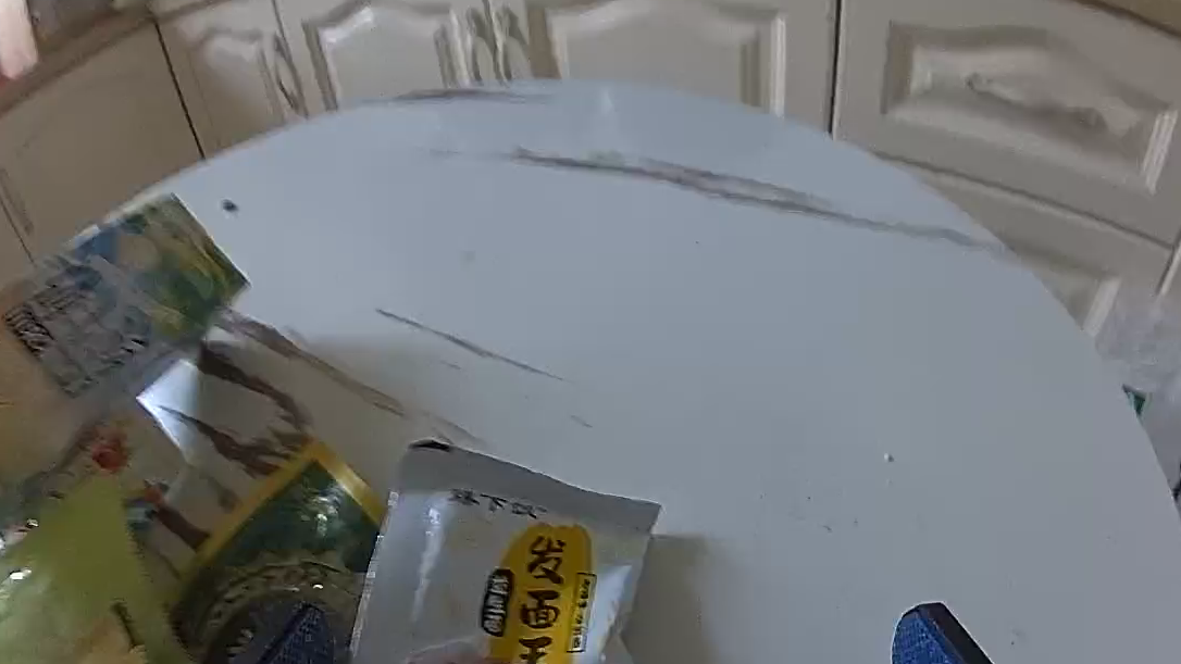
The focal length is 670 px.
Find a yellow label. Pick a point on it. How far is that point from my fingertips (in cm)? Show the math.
Where the fingertips would meet: pixel (610, 599), depth ≈ 12.9 cm
Yellow label: pixel (550, 575), depth ≈ 13.7 cm
Ahead = object depth − fingertip depth = 13.7 − 12.9 = 0.8 cm
Right of the fingertips ≈ -1.2 cm
Down from the fingertips ≈ -0.3 cm
Distance = √(ahead² + right² + down²) = √(0.8² + (-1.2)² + (-0.3)²) = 1.5 cm
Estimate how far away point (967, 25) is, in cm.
48.3
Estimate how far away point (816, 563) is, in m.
0.148
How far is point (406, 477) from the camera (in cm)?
14.0
